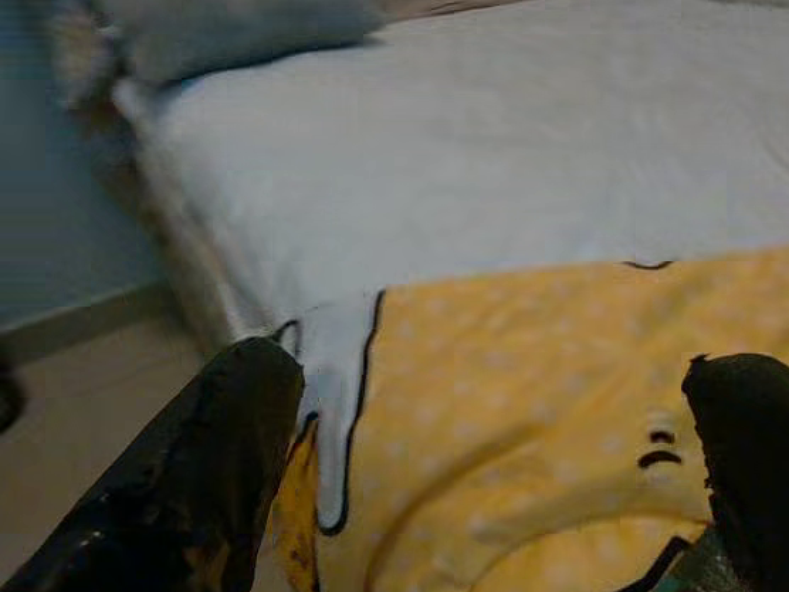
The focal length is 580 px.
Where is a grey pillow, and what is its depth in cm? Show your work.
Position in the image: (178, 31)
Edges: (119, 36), (362, 36)
Size in pixels = 362 - 119 = 243 px
Real size ≈ 35.5 cm
Distance from the camera = focal length · real size / size in pixels = 580 · 35.5 / 243 = 84.7 cm
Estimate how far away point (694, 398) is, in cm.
10.2
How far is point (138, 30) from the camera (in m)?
0.823
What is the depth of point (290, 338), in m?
0.439
